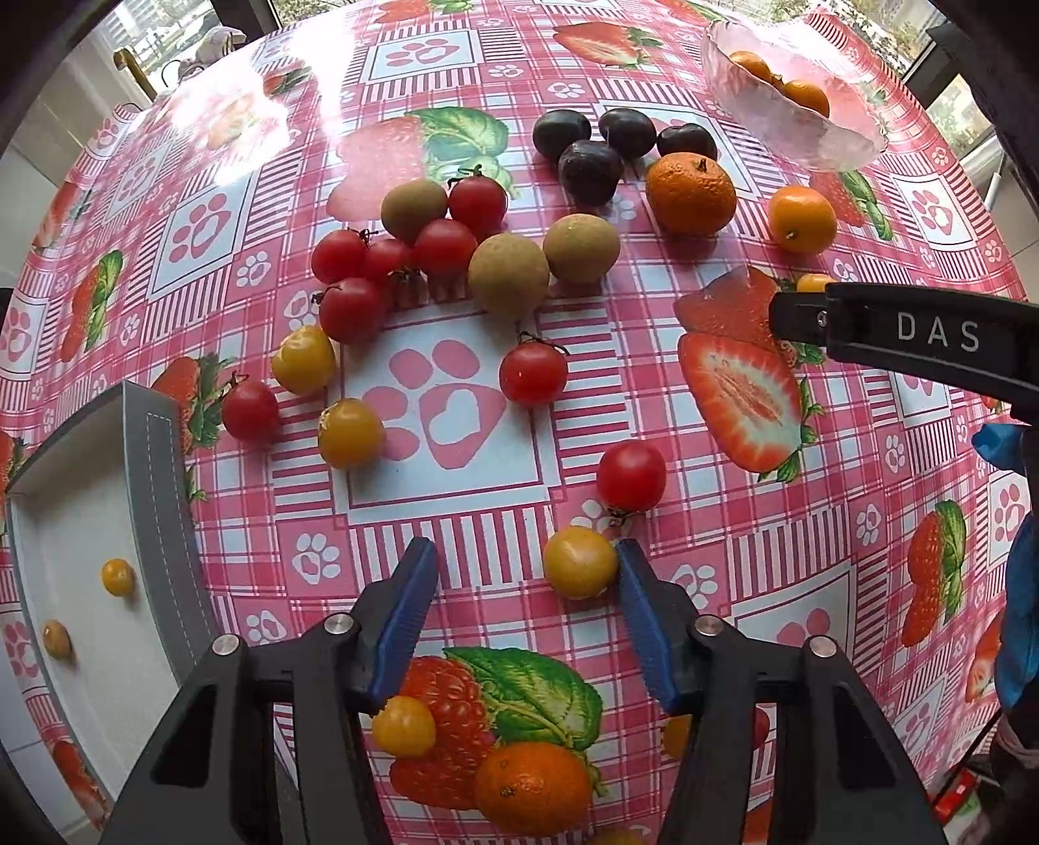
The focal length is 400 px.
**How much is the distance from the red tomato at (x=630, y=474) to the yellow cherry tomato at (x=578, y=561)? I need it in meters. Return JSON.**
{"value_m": 0.029}

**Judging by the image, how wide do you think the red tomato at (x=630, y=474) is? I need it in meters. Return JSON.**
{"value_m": 0.022}

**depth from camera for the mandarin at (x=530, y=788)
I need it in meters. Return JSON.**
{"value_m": 0.089}

